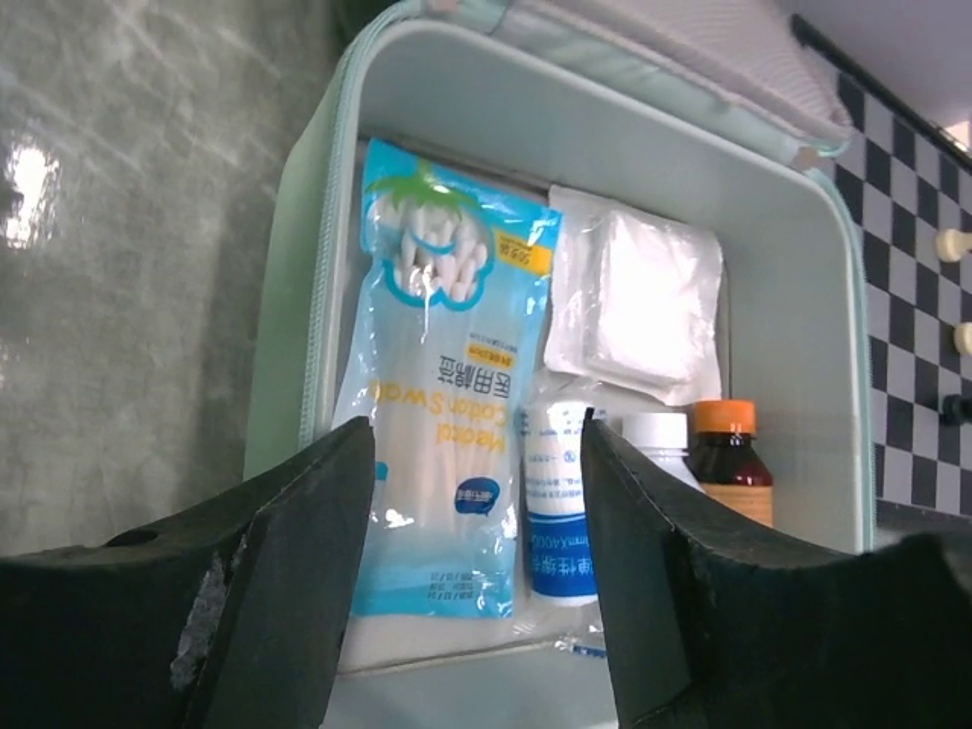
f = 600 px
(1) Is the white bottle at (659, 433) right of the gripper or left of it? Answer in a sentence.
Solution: From the hand's current position, the white bottle at (659, 433) is to the right.
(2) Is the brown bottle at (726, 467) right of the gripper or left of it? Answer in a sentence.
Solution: From the hand's current position, the brown bottle at (726, 467) is to the right.
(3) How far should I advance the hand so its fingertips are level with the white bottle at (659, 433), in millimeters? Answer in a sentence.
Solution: For the fingertips to be even with the white bottle at (659, 433), the arm must advance 64 millimetres.
